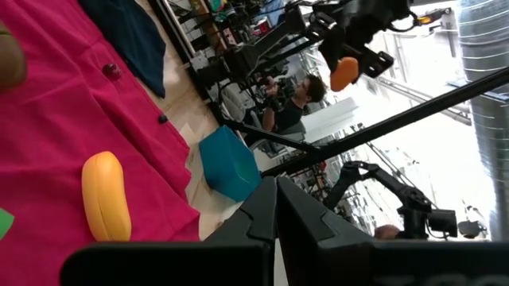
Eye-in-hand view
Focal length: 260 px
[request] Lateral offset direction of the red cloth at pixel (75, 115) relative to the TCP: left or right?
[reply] Left
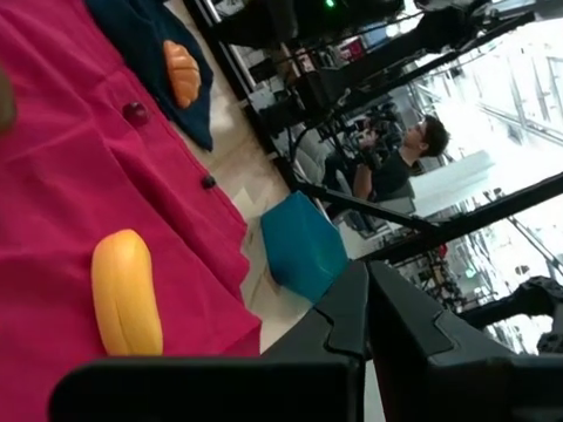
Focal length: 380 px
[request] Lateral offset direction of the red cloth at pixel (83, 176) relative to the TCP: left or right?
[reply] Left
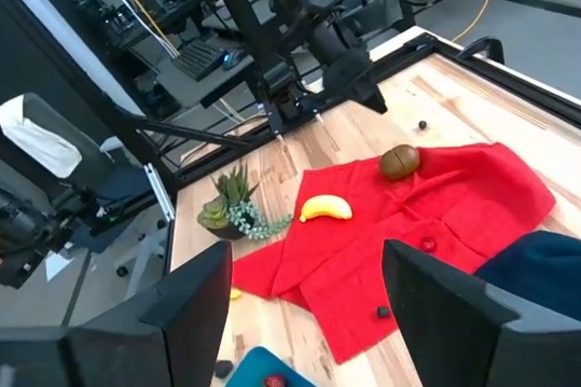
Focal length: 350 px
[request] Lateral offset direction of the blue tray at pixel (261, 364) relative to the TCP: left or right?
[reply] Left
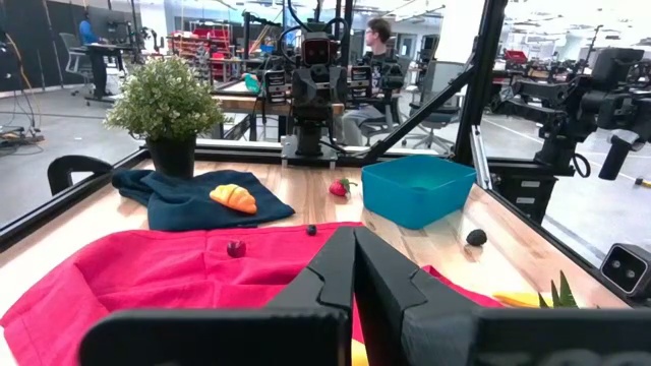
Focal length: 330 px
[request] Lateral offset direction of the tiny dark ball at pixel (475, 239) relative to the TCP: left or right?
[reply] Right
